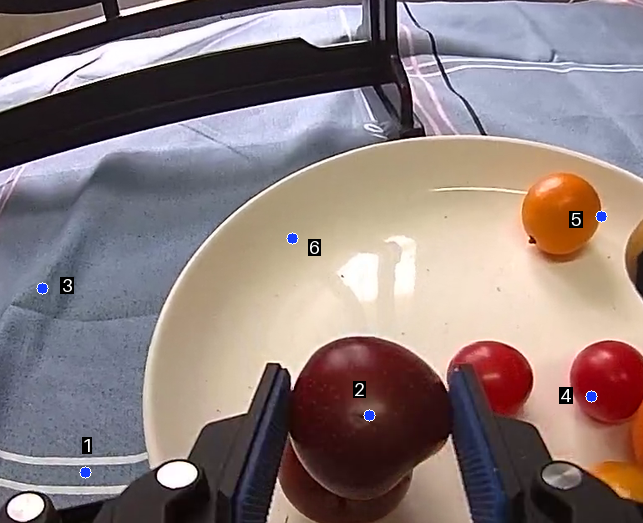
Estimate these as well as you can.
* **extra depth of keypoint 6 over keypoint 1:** 2 inches.
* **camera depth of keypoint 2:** 4 inches.
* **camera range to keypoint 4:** 6 inches.
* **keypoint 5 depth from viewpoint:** 9 inches.
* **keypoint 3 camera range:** 10 inches.
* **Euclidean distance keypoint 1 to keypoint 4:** 8 inches.
